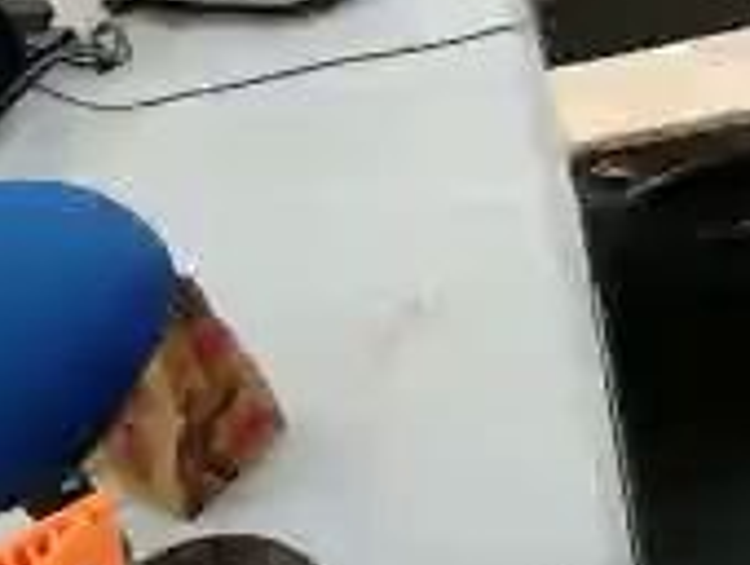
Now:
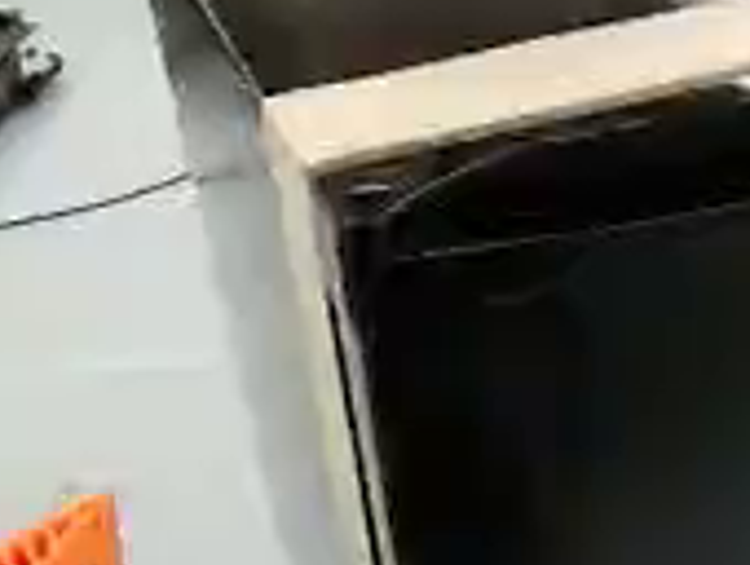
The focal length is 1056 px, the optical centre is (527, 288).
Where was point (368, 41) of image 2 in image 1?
[652, 4]
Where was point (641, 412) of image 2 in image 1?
out of view
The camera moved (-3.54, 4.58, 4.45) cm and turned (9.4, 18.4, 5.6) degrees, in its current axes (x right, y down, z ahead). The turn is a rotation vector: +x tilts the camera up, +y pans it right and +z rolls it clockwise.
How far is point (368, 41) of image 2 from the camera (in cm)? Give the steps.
Match in image 1: (652, 4)
Lens distortion: small
Corrected for the turn = (652, 4) rotated by (-9.4, -18.4, -5.6) degrees = (291, 187)
Shift in y = 187 − 41 = 146 px
Pixels from centre = 187 − 288 = -101 px
Depth = (focal length × move down − pixels from centre × move ahead) / shift = (1056 × 4.58 − (-101) × 4.45) / 146 = (4836.48 − (-449.45)) / 146 = 5285.93 / 146 = 36.2 cm
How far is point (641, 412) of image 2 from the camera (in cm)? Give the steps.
Match in image 1: out of view, so can't triangulate
Depth by eye ≈ 33.3 cm
